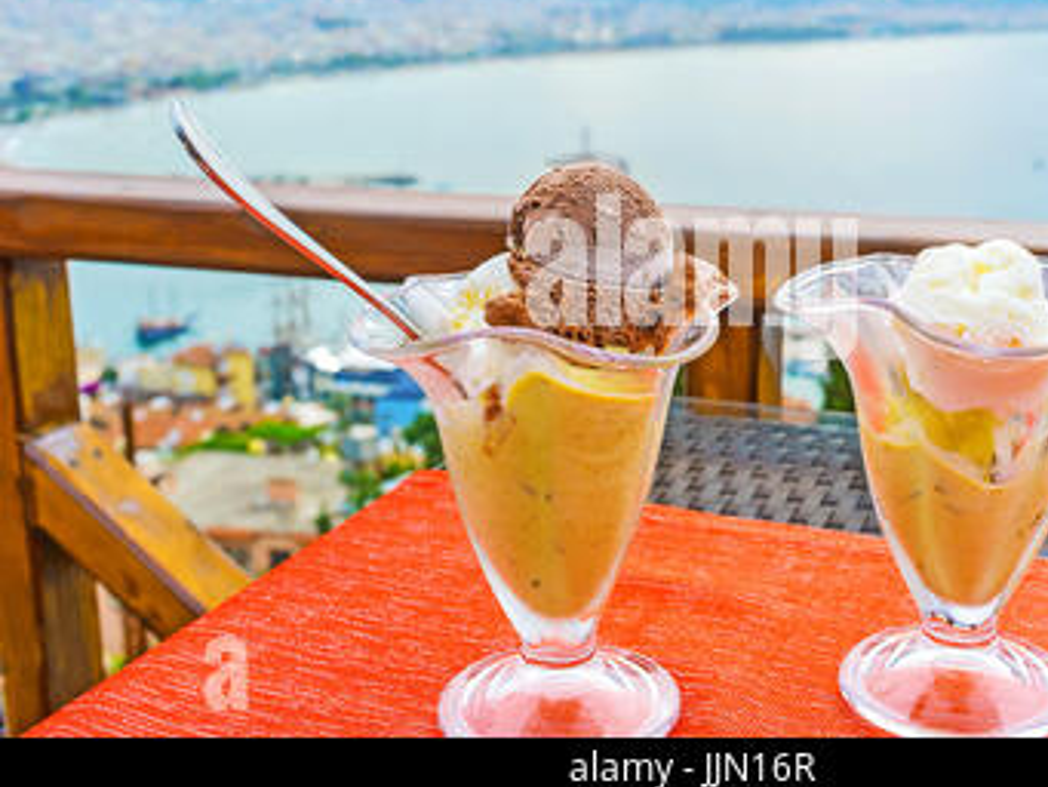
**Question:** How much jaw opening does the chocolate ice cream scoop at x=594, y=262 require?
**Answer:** 0.052 metres

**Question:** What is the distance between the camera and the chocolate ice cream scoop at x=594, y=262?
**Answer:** 0.568 metres

